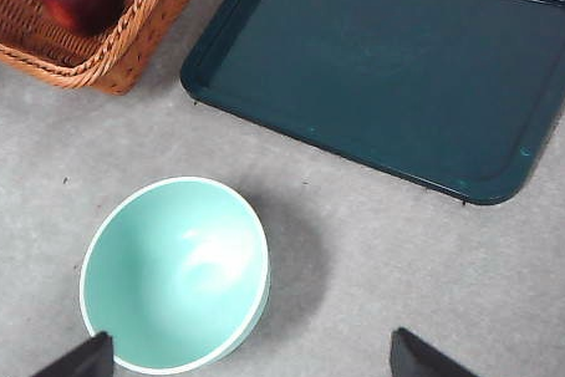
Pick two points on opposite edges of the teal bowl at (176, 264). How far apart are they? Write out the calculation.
True span ≈ 12.6 cm
Edges: (174, 178), (174, 372)
Span in the image = 372 - 178 = 194 px
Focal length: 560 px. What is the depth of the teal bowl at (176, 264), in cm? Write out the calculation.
Distance = focal length × true span / span in the image = 560 × 12.6 / 194 = 36.4 cm
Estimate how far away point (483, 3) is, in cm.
39.5
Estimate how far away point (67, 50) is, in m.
0.502
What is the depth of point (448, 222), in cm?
34.8
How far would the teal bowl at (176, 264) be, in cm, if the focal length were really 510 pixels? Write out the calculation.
Distance = focal length × true span / span in the image = 510 × 12.6 / 194 = 33.1 cm
